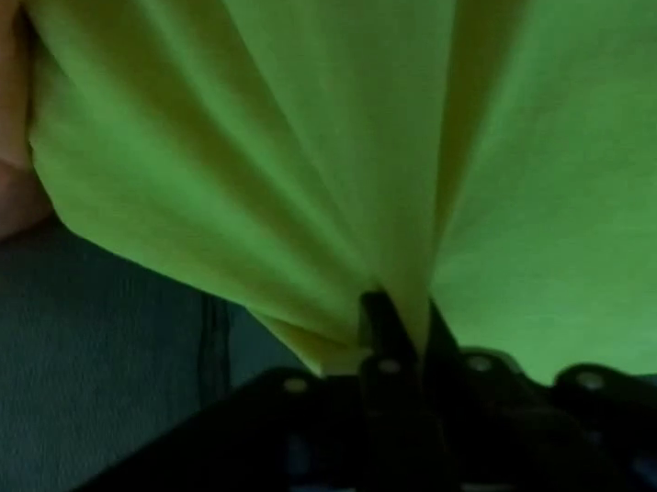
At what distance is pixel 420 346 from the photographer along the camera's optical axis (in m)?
0.144

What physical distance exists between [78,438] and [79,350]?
4.5cm

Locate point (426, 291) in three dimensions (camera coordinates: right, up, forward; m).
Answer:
(0.024, -0.011, 0.170)

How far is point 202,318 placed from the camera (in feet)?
1.259

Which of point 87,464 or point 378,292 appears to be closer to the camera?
point 378,292

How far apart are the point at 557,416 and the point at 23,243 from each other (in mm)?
332

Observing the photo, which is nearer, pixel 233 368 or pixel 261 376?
pixel 261 376

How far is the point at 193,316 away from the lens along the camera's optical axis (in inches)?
14.91

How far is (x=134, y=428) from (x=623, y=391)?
0.258 m

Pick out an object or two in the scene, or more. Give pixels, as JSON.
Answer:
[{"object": "cloth", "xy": [642, 145]}]

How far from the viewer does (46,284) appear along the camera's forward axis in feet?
1.142

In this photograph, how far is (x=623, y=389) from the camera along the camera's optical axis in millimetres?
121

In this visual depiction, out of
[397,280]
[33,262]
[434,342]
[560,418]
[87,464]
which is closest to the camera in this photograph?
[560,418]

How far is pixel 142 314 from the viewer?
1.174ft

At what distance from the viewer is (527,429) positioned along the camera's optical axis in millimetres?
102

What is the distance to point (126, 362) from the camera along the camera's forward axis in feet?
1.112

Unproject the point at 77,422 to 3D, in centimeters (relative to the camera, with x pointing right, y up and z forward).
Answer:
(-12.0, -8.5, 31.4)

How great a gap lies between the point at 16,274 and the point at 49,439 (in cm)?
9.4
